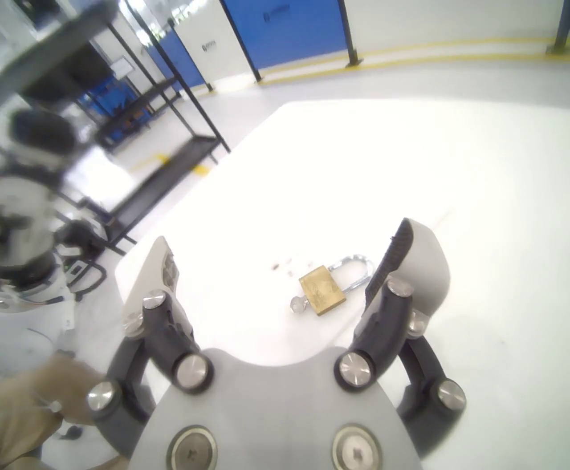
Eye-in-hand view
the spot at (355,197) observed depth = 0.293 metres.
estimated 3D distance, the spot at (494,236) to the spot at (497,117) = 0.199 metres.
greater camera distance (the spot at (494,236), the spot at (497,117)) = The spot at (497,117).
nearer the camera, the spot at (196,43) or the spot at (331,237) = The spot at (331,237).
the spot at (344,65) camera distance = 2.058 metres.
